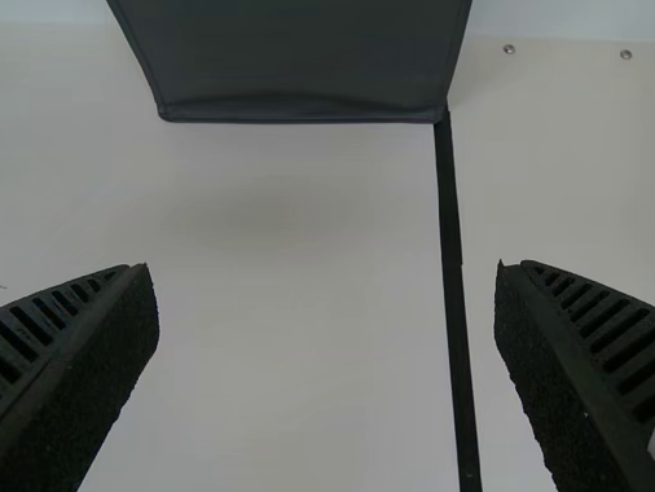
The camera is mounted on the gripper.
Of the spot at pixel x=256, y=480 and the spot at pixel x=418, y=294, the lower depth value goes to the spot at pixel x=256, y=480.
From where the picture was taken, the spot at pixel x=34, y=400 is about 75 mm away.
The segment joining the spot at pixel x=34, y=400 and the spot at pixel x=330, y=205 has a length of 423 mm.
Between the spot at pixel x=482, y=49 and the spot at pixel x=256, y=480, the distance is 502 mm.
The camera is separated from the spot at pixel x=330, y=205 by 491 mm.
Along the camera's viewing axis, the spot at pixel x=386, y=315 is 443 mm out.
The depth of the spot at pixel x=482, y=49 is 574 mm.
